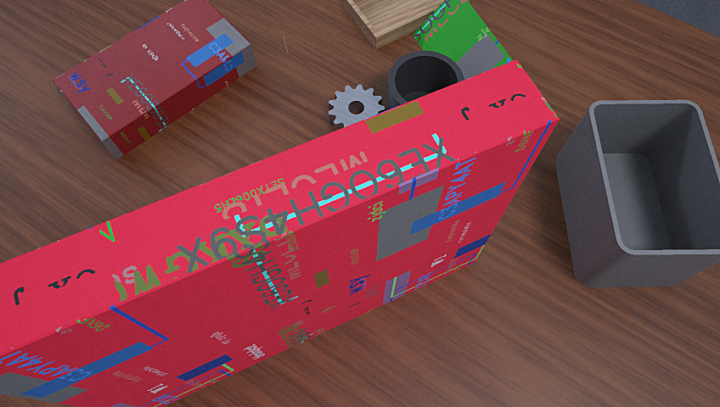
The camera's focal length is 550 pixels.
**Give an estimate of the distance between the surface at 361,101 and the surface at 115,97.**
184 mm.

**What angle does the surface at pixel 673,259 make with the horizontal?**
90 deg.

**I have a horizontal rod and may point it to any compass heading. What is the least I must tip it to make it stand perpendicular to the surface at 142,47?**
90 deg.

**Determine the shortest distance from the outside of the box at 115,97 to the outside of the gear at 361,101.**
75 mm.

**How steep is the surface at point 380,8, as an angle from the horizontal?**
0 deg.

